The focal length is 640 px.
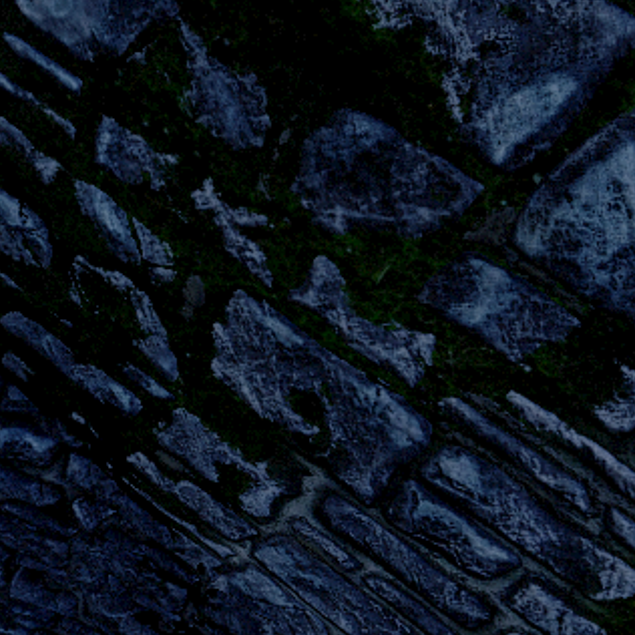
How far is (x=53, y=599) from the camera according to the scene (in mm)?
5387

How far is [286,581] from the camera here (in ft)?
13.7

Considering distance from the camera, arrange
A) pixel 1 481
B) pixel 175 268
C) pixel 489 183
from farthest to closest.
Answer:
pixel 1 481 → pixel 175 268 → pixel 489 183

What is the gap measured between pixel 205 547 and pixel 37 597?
6.31 feet

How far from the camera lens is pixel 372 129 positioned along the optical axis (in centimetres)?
211

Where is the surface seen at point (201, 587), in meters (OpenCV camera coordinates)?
(-0.82, 1.89, 4.79)

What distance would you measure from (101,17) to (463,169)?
147cm

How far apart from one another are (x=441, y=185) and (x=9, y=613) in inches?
212

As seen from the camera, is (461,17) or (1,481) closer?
(461,17)

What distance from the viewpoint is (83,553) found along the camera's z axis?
16.3 ft

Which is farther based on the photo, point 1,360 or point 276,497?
point 1,360

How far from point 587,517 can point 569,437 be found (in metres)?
0.43

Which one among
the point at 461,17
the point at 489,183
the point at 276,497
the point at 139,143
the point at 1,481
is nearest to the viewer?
the point at 461,17

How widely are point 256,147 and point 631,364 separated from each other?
153 centimetres

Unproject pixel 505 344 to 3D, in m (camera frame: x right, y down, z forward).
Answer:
(0.69, 0.09, 2.38)

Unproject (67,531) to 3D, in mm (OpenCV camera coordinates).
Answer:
(-1793, 1504, 4786)

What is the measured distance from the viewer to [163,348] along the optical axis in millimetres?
3355

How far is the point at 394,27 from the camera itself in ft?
6.15

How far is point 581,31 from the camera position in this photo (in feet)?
5.47

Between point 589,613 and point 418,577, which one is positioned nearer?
point 589,613

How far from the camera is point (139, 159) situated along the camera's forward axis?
2.66 m

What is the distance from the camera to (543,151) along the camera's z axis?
1902mm

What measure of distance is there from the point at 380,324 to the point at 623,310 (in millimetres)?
897
